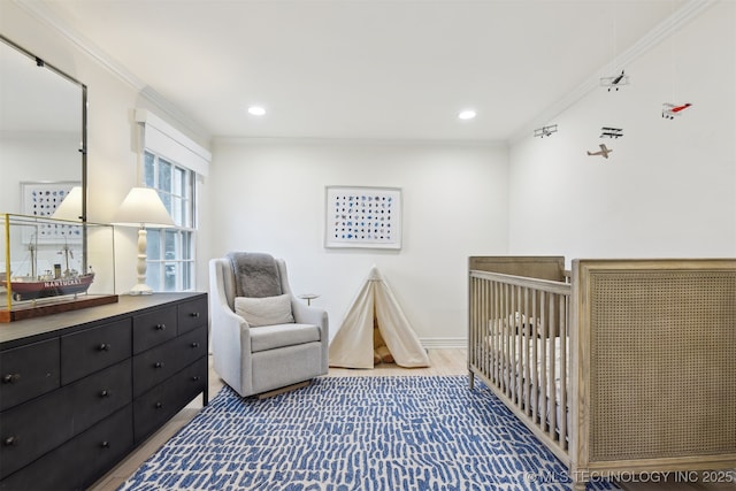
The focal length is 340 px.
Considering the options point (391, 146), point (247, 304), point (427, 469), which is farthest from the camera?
point (391, 146)

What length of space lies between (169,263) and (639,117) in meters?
3.62

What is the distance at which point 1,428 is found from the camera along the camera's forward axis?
1016 mm

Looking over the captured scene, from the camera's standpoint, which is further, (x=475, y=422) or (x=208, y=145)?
(x=208, y=145)

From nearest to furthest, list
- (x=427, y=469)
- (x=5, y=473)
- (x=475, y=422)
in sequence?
(x=5, y=473), (x=427, y=469), (x=475, y=422)

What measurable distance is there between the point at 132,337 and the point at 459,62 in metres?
2.40

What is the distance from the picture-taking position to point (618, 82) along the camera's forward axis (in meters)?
1.58

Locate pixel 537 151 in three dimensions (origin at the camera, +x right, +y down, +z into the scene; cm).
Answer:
(160, -89, 317)

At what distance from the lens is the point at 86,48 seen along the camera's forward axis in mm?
1956

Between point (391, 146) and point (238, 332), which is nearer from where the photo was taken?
point (238, 332)

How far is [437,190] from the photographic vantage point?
3.75m

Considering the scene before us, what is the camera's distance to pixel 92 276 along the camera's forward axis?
1813 mm

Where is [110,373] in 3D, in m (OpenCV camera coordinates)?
(-1.11, 0.55, 1.46)

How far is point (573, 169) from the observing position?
8.64 feet

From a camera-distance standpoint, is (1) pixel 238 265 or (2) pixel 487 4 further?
(1) pixel 238 265

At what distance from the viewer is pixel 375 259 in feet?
12.1

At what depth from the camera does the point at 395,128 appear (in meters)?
3.33

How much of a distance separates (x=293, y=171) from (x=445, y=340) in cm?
250

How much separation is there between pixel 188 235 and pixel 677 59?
3.82m

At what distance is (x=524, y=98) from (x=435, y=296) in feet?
6.85

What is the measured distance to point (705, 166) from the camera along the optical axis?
64.8 inches

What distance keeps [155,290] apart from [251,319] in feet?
2.81

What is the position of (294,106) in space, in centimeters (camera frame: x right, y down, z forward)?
(-61, -117, 283)
